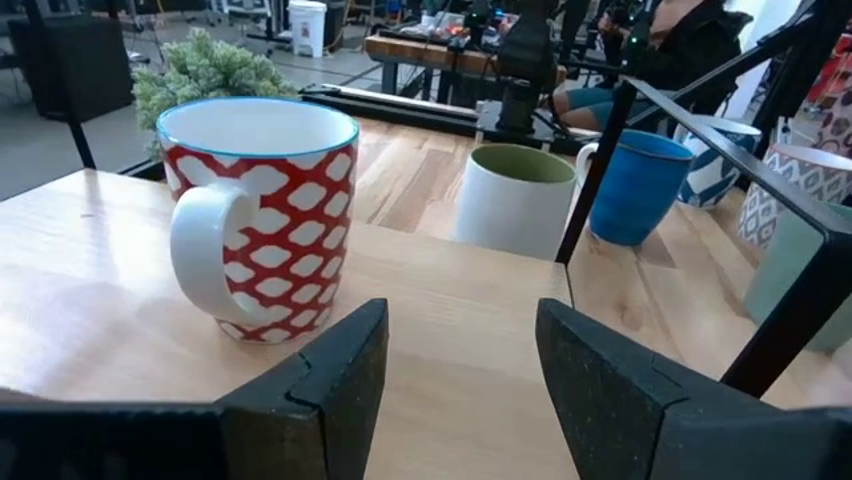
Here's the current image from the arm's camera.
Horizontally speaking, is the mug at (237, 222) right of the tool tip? no
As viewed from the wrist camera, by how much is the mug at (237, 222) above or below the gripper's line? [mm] The up/down offset of the mug at (237, 222) from the tool axis, in the gripper's frame, is 6 millimeters up.
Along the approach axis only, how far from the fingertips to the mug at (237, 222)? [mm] The approach-axis offset between the TCP and the mug at (237, 222) is 63 millimeters.
